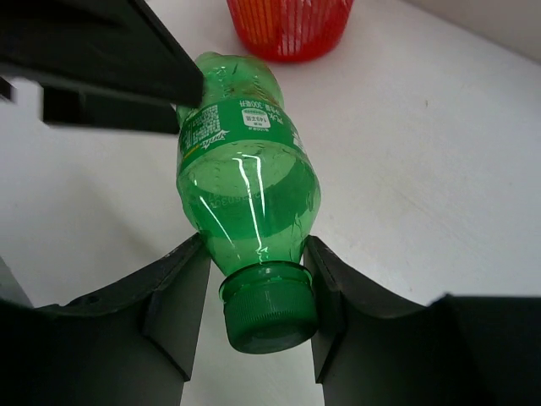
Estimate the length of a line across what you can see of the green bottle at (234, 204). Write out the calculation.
True size ≈ 5.5 cm
Edges: (189, 220), (315, 176)
Apparent size = √((315 - 189)² + (220 - 176)²) = 133 px
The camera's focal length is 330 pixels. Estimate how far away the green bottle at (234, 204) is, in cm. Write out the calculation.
Depth = focal length · true size / apparent size = 330 · 5.5 / 133 = 13.6 cm
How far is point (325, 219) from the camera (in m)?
0.391
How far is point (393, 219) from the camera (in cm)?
38.6
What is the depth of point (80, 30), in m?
0.114
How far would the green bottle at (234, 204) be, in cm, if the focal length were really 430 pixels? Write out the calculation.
Depth = focal length · true size / apparent size = 430 · 5.5 / 133 = 17.8 cm
